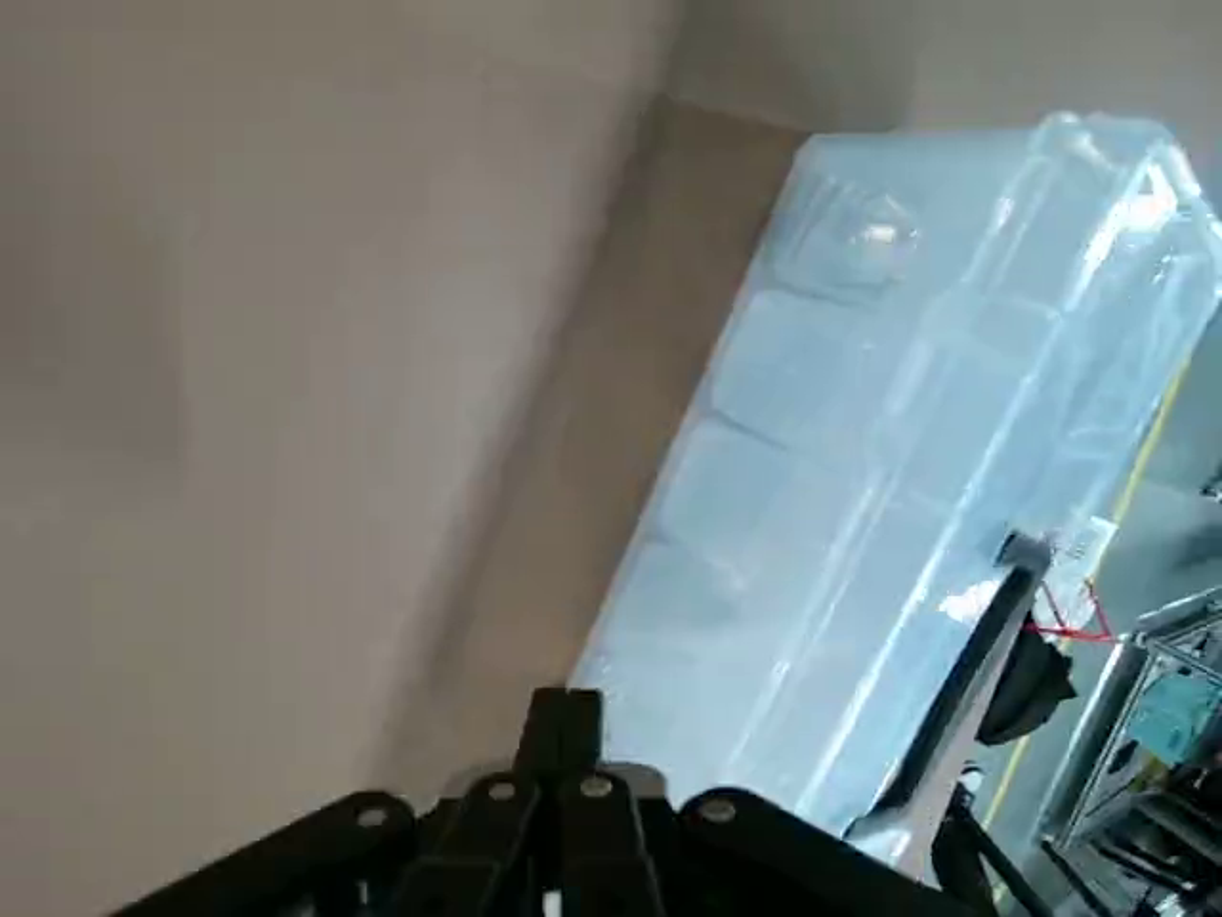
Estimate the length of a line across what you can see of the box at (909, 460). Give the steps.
Real size ≈ 16.0 cm
Edges: (707, 372), (1092, 540)
Size in pixels = √((1092 - 707)² + (540 - 372)²) = 420 px
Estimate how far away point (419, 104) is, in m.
0.209
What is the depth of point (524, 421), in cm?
26.7
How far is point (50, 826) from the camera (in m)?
0.235
